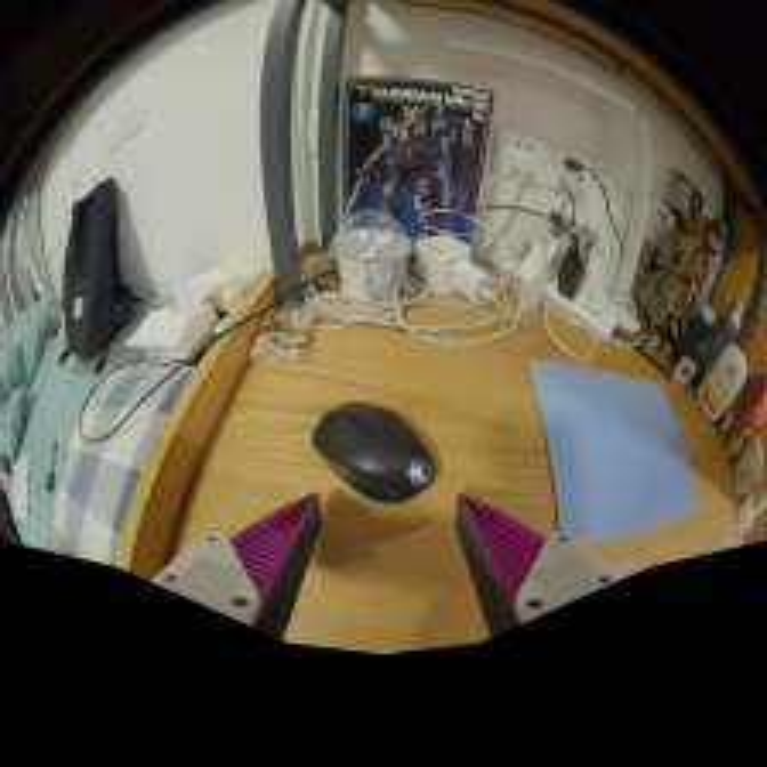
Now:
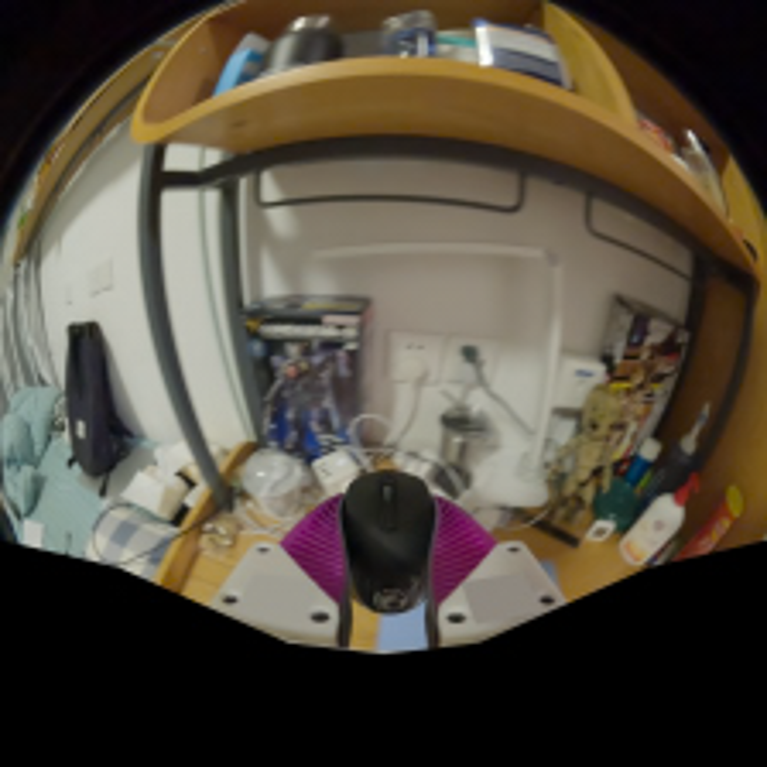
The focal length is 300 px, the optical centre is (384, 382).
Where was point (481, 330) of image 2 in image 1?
[581, 150]
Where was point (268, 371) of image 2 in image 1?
[372, 135]
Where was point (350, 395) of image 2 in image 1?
[468, 169]
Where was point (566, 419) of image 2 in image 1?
[642, 262]
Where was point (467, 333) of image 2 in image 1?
[570, 150]
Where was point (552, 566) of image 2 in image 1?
[661, 390]
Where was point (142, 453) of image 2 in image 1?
[152, 311]
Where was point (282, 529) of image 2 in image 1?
[381, 318]
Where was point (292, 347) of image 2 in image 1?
[410, 110]
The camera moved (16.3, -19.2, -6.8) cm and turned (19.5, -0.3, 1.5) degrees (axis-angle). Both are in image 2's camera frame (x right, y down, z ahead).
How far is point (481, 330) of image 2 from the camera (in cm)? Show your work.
Match in image 1: (581, 150)
Lens distortion: too large to triangulate
Depth by eye: about 46.1 cm
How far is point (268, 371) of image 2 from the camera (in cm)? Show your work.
Match in image 1: (372, 135)
Lens distortion: too large to triangulate
Depth by eye: about 45.3 cm
